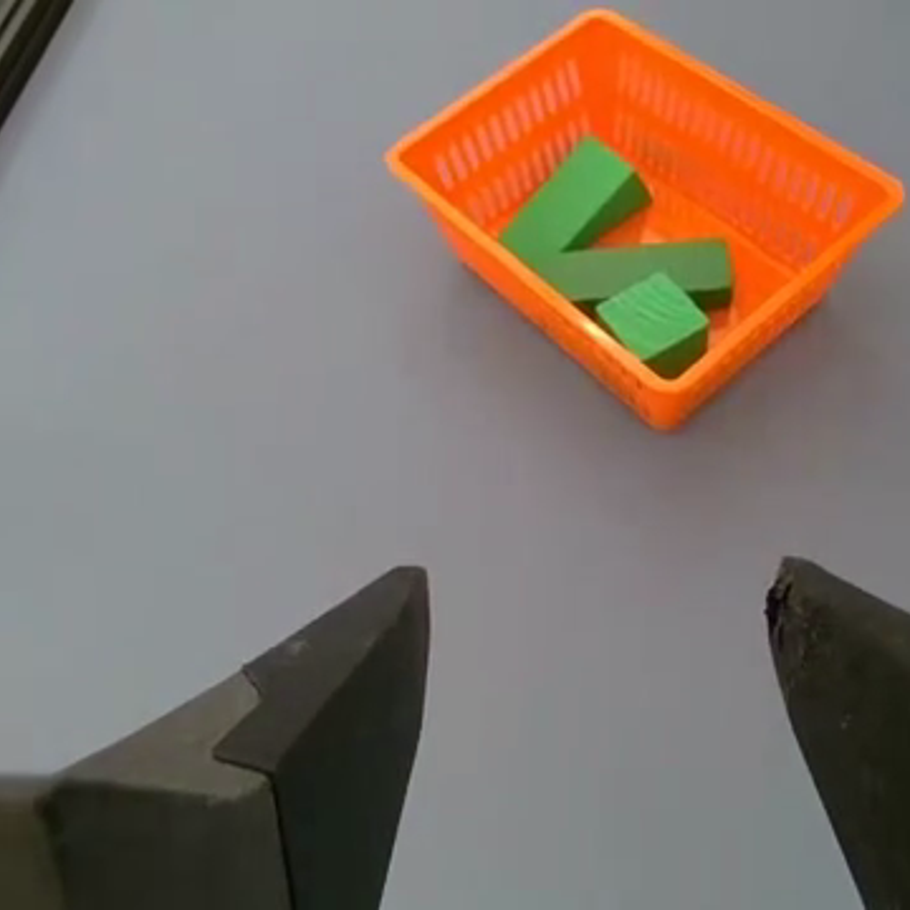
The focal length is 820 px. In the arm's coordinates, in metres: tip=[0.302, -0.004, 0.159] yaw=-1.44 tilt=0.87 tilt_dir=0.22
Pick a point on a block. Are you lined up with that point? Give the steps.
Block: pixel (595, 193)
Where the gripper would land if lowered vertically: (618, 787)
Error right in the picture ≈ 0.004 m
Error up in the picture ≈ 0.220 m
Picture right, in the arm's axes = (cos(yaw), sin(yaw)) = (cos(-1.44), sin(-1.44)) = (0.130, -0.991)
Picture up, in the arm's axes = (-sin(yaw), cos(yaw)) = (0.991, 0.130)
Move = error right × picture right + error up × picture up = 0.004 × (0.130, -0.991) + 0.220 × (0.991, 0.130) = (0.219, 0.025) m
Goal = tip + move = (0.302, -0.004) + (0.219, 0.025) = (0.521, 0.021) m
Distance to move = √(0.219² + 0.025²) = 0.220 m
Lined up (within 0.02 m)? 0.220 ≥ 0.02, so no
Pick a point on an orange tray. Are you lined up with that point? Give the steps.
Orange tray: pixel (757, 180)
Where the gripper would land if lowered vertically: (618, 787)
Error right in the picture ≈ 0.066 m
Error up in the picture ≈ 0.207 m
Picture right, in the arm's axes = (cos(yaw), sin(yaw)) = (cos(-1.44), sin(-1.44)) = (0.130, -0.991)
Picture up, in the arm's axes = (-sin(yaw), cos(yaw)) = (0.991, 0.130)
Move = error right × picture right + error up × picture up = 0.066 × (0.130, -0.991) + 0.207 × (0.991, 0.130) = (0.214, -0.038) m
Goal = tip + move = (0.302, -0.004) + (0.214, -0.038) = (0.516, -0.042) m
Distance to move = √(0.214² + (-0.038)²) = 0.217 m
Lined up (within 0.02 m)? 0.217 ≥ 0.02, so no
